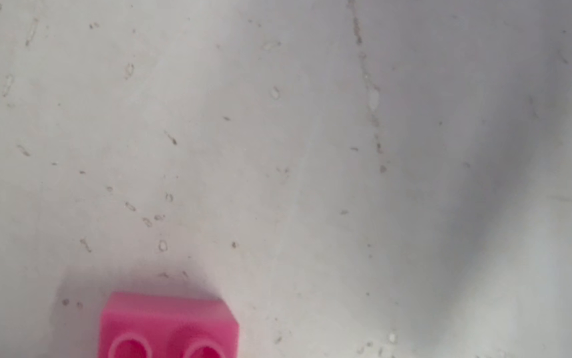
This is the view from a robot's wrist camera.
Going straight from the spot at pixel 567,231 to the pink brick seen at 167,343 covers 11 cm.
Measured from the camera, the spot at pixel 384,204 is 13 cm away.
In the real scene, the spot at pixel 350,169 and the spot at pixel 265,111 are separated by 3 cm, point to point.
